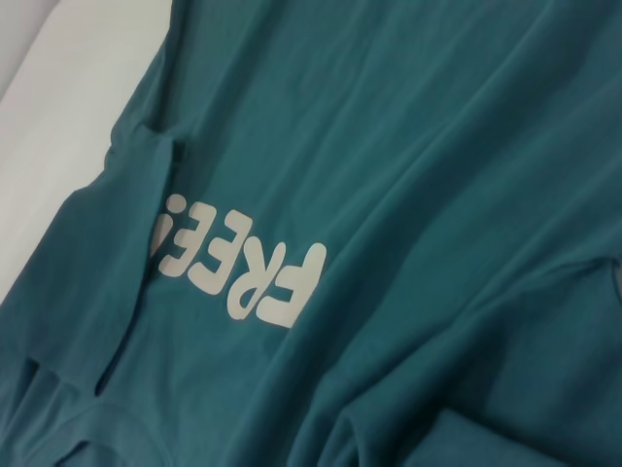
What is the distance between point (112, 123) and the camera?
1.799ft

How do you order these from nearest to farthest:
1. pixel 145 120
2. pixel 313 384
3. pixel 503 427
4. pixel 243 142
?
1. pixel 503 427
2. pixel 313 384
3. pixel 243 142
4. pixel 145 120

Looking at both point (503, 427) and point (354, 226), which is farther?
point (354, 226)

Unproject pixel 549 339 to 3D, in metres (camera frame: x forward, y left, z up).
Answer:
(0.222, -0.087, -0.038)

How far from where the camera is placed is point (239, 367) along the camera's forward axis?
1.045 ft

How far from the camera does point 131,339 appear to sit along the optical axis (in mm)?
388

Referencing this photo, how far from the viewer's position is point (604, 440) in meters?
0.201

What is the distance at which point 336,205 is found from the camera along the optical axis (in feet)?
1.061

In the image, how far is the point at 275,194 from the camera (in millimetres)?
359

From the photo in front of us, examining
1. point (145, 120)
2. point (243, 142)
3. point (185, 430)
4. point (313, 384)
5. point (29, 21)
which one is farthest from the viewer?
point (29, 21)

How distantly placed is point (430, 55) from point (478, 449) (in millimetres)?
206

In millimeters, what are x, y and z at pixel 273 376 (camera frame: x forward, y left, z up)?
(292, 21, -69)

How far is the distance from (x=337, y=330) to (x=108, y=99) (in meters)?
0.401

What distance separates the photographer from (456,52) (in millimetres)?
315

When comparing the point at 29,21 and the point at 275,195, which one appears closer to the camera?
the point at 275,195

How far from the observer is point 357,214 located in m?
0.310

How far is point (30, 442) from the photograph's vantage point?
410 mm

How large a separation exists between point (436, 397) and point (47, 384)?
30.8 cm

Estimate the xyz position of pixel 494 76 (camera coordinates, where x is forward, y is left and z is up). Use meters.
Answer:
(0.290, -0.087, 0.078)

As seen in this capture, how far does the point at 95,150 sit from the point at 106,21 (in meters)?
0.196

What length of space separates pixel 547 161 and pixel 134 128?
32.9 cm

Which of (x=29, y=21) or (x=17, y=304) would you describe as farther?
(x=29, y=21)

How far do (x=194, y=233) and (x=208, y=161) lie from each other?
0.180 feet
